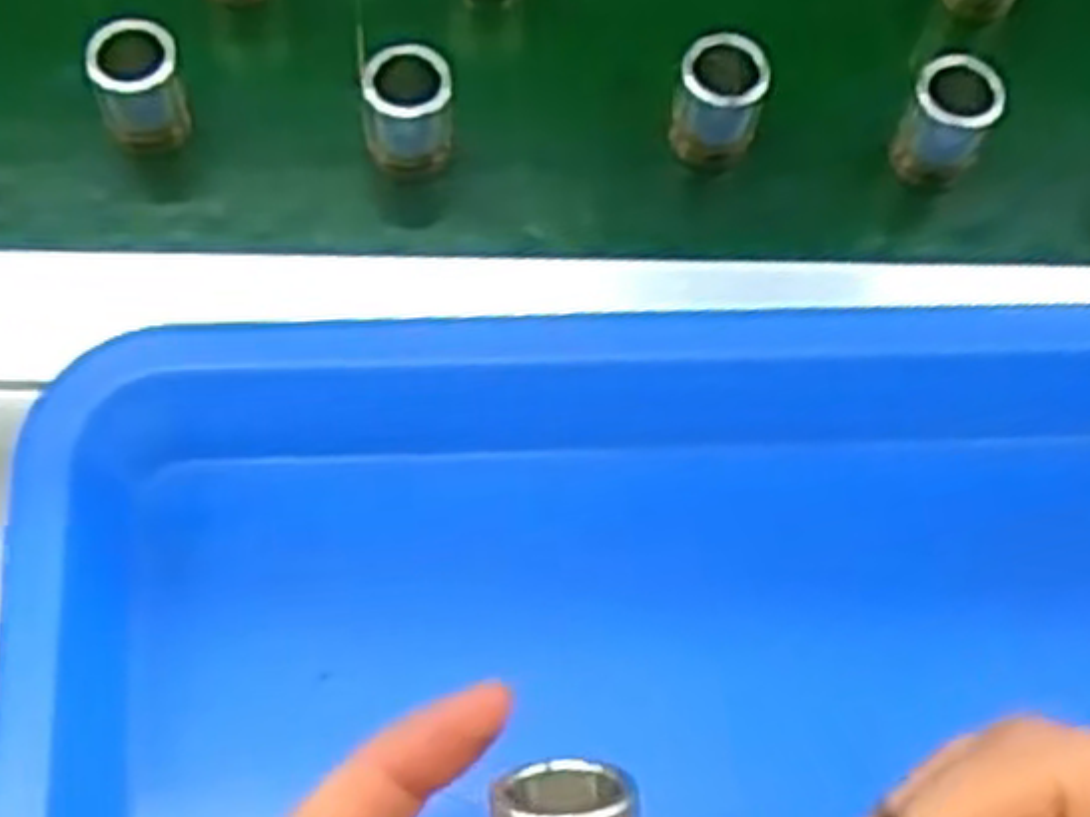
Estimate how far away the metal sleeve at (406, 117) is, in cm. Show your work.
Endpoints: (406, 42), (406, 174)
Real size ~ 3.6 cm
Apparent size = 174 - 42 = 132 px
Focal length ~ 1410 px
Distance from the camera = focal length * real size / apparent size = 1410 * 3.6 / 132 = 38.5 cm
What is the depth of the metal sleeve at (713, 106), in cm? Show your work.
Endpoints: (720, 31), (720, 164)
Real size ~ 3.7 cm
Apparent size = 164 - 31 = 133 px
Distance from the camera = focal length * real size / apparent size = 1410 * 3.7 / 133 = 39.2 cm
